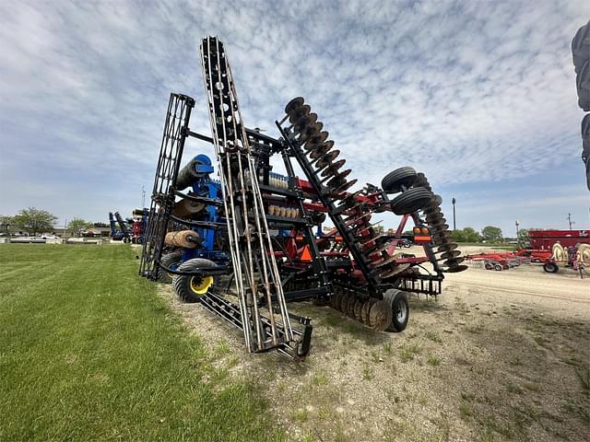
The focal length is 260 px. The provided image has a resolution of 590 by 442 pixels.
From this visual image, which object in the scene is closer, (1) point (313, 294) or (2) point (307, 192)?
(1) point (313, 294)

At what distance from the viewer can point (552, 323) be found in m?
5.57

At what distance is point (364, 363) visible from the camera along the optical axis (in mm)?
3820

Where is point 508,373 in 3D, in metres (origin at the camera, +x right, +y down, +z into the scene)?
(2.92, 2.09, 3.52)

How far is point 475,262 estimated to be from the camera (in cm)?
1942

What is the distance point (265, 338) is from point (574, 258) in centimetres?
2064

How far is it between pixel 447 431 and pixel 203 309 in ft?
17.9

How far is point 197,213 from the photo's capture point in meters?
8.12

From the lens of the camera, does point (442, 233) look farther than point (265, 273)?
Yes

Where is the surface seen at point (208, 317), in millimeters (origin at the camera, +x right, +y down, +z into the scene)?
(-1939, 2167, 5793)

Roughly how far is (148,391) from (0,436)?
3.54 feet

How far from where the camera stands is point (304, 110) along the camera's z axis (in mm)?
5281

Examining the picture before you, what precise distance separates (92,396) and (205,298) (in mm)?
3661

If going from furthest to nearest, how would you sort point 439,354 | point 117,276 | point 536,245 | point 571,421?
point 536,245 → point 117,276 → point 439,354 → point 571,421

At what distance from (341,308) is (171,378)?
11.6 ft

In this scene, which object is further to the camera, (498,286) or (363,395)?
(498,286)

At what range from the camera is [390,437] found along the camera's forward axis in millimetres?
2361

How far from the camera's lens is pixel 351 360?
3891 millimetres

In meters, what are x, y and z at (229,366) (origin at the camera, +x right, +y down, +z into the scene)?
(-0.91, 2.02, 3.55)

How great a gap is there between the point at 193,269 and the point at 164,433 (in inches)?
146

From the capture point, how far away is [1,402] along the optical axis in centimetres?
250

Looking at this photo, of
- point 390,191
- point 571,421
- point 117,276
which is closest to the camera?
point 571,421

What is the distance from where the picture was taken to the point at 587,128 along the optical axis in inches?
71.3
